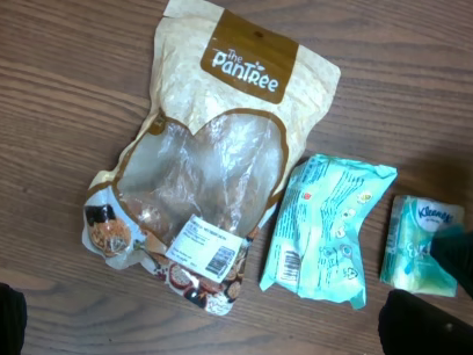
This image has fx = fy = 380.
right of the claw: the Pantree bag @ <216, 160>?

yes

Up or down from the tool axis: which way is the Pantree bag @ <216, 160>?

down

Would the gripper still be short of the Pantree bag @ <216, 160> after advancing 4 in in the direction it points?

yes

